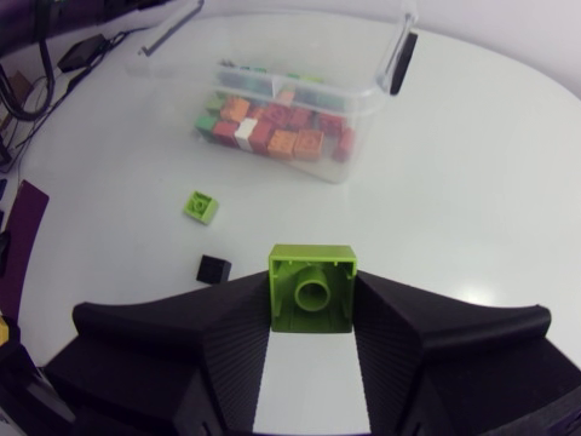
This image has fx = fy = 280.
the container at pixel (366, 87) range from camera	15.7 cm
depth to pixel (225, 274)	30.4 cm
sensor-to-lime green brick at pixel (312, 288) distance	10.1 cm
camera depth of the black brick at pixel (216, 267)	29.8 cm
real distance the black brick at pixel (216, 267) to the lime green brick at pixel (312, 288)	21.9 cm
